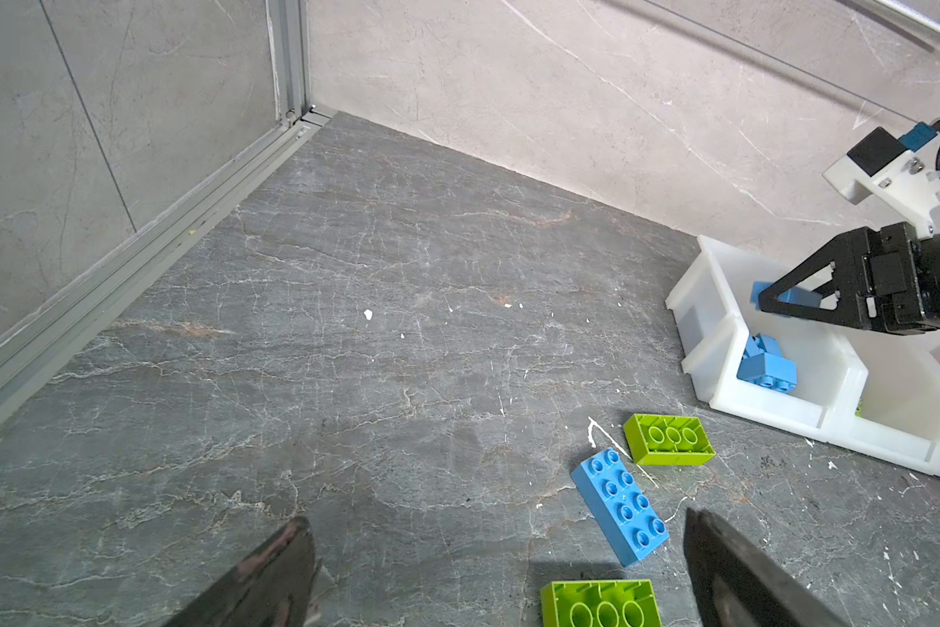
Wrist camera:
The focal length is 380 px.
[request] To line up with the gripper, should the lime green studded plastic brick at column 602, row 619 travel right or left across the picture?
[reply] left
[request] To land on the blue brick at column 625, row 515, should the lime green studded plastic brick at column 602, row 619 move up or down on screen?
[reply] up
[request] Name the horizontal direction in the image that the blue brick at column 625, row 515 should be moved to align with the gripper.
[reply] left
